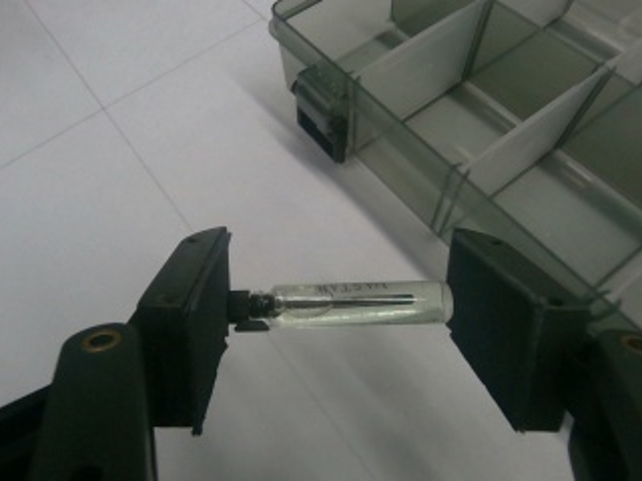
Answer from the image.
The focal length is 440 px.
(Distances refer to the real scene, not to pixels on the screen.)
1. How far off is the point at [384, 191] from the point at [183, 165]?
~8.4 centimetres
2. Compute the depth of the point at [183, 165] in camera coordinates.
Its depth is about 18.2 centimetres.
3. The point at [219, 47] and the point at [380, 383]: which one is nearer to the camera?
Looks like the point at [380, 383].
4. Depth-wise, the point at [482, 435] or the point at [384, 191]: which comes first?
The point at [482, 435] is in front.
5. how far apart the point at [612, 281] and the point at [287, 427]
They're about 11.4 centimetres apart.
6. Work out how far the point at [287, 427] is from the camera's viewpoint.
Somewhere near 13.6 centimetres.
